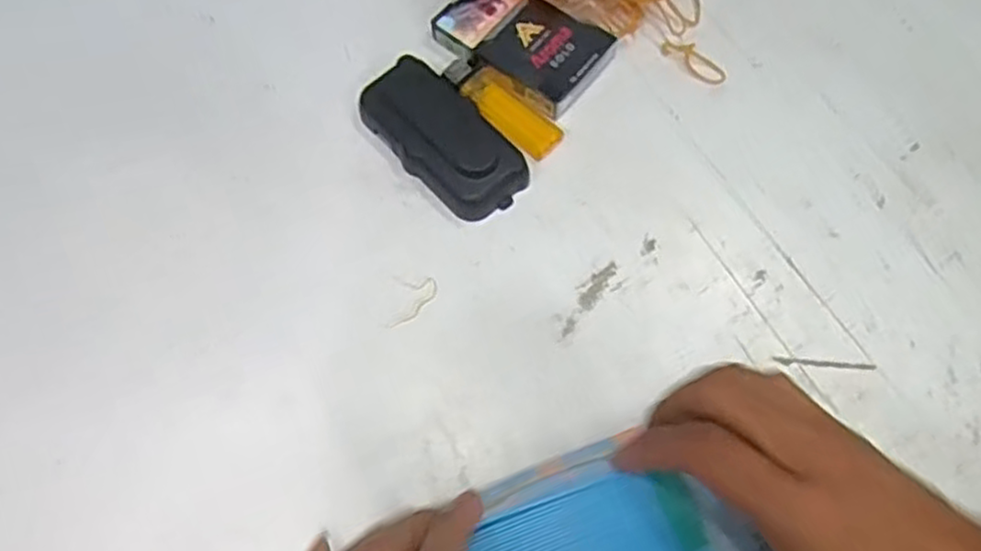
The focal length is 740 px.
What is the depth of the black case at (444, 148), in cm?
42.6
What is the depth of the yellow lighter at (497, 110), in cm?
44.1
